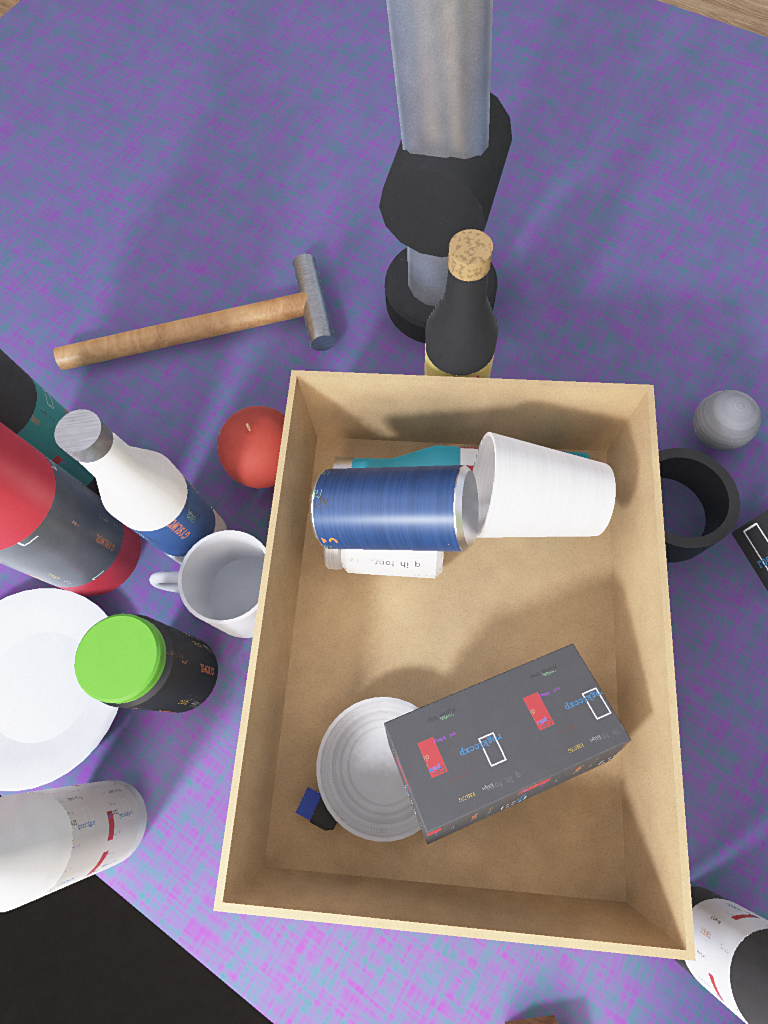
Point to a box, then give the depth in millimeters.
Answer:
(503, 741), 439 millimeters

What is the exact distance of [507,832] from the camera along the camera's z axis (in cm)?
51.4

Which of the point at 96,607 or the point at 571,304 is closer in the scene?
the point at 96,607

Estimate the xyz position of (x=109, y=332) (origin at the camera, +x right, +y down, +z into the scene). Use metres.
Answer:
(-0.307, -0.201, 0.703)

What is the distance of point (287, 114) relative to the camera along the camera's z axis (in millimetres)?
802

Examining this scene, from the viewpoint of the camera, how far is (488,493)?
21.76 inches

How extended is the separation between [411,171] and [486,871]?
0.556 m

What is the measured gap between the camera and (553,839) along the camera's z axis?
511mm

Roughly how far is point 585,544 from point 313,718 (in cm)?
29.6

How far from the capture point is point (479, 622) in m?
0.572

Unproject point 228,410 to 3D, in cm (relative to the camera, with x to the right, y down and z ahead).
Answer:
(-16.4, -10.7, 66.2)

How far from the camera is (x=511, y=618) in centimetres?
57.2

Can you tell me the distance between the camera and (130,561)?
597 millimetres

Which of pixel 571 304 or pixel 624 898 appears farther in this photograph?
pixel 571 304

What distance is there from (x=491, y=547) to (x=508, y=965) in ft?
1.100

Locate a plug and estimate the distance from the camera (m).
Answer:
[316, 810], 0.515 m

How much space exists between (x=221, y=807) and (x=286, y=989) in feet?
0.468

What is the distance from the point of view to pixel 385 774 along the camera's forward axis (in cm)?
53.0

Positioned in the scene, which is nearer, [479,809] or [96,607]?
[479,809]
